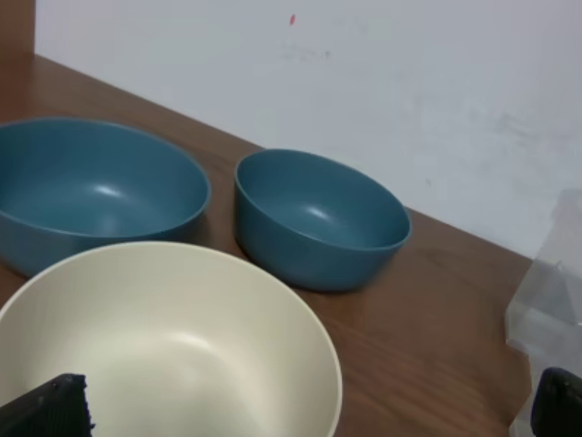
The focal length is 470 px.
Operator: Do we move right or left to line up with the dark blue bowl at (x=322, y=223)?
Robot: The answer is right.
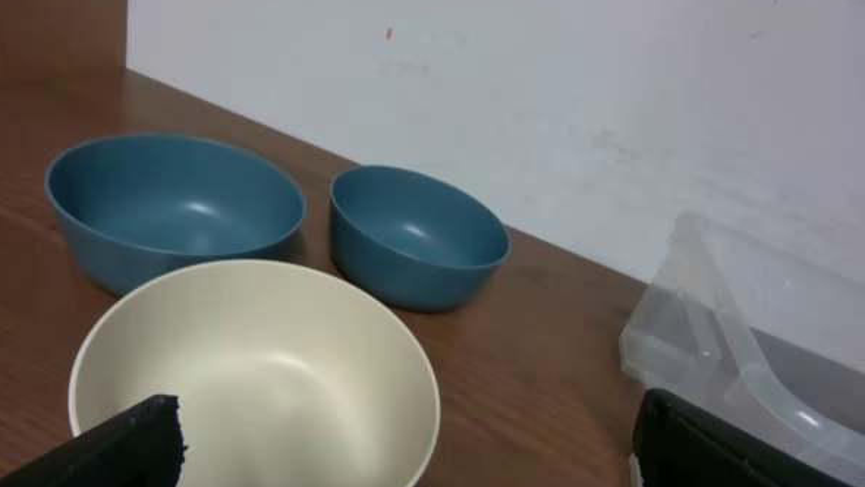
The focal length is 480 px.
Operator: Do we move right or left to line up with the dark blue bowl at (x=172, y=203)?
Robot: The answer is left.
